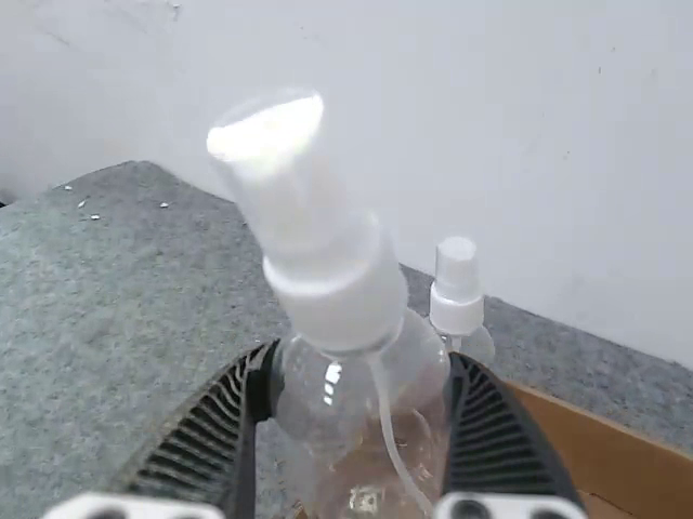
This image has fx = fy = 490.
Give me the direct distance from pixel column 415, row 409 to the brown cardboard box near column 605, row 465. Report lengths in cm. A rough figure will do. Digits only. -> 19
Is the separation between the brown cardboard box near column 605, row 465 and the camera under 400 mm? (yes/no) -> yes
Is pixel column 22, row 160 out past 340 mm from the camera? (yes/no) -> yes
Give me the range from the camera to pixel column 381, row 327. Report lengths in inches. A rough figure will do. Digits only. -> 3
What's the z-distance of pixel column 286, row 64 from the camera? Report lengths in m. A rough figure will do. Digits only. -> 0.42
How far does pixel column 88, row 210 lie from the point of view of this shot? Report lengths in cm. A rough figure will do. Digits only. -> 51
